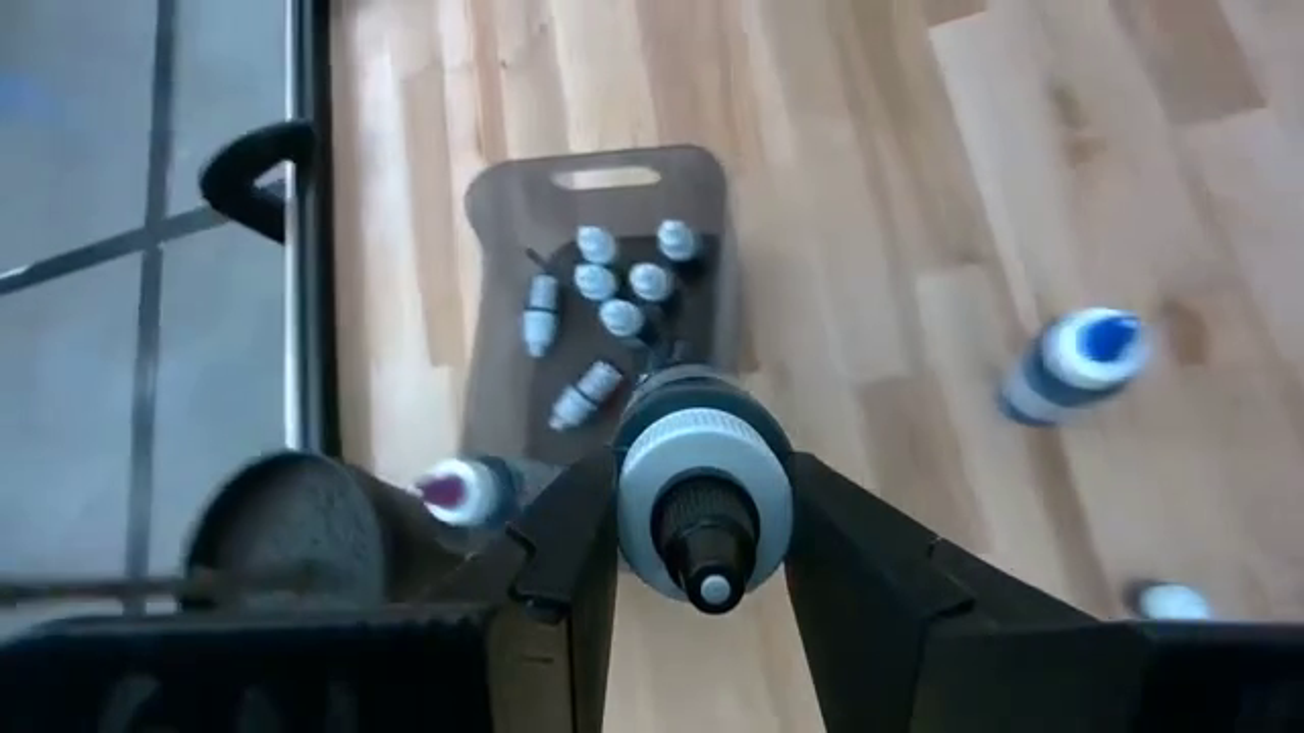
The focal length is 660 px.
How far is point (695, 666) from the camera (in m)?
0.335
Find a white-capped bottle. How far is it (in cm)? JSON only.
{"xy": [581, 398], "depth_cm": 36.7}
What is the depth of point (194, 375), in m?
1.574
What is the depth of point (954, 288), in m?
0.341
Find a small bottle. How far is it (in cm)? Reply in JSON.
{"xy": [540, 306], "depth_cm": 38.8}
